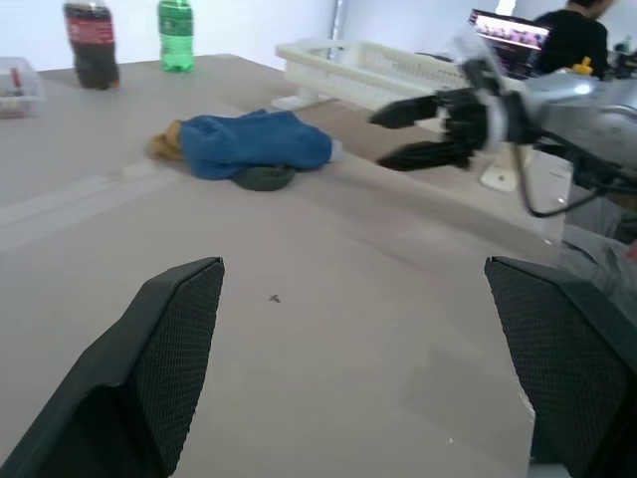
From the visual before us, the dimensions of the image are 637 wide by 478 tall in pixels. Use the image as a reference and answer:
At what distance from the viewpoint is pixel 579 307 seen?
0.067 m

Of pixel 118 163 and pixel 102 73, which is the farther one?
pixel 102 73

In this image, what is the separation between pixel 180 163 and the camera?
16.80 inches

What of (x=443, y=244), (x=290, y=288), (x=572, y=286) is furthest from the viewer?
(x=443, y=244)

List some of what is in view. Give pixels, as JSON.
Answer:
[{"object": "person", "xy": [576, 35]}]

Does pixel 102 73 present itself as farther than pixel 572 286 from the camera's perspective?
Yes

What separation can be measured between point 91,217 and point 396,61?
60.0cm

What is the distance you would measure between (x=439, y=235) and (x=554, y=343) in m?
0.316

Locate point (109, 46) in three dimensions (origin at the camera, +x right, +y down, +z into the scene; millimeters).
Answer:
(-312, -287, 570)

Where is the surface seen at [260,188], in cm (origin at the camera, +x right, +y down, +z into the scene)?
(-6.2, -5.3, 40.1)

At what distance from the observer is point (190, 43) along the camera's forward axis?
2.387 feet

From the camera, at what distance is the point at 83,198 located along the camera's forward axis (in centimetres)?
34.8

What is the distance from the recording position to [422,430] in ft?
0.698

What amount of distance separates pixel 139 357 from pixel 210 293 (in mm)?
35

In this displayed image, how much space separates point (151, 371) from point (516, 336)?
7.5 cm

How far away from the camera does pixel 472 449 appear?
208 millimetres

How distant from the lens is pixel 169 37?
0.706 meters

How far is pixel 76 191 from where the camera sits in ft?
1.171
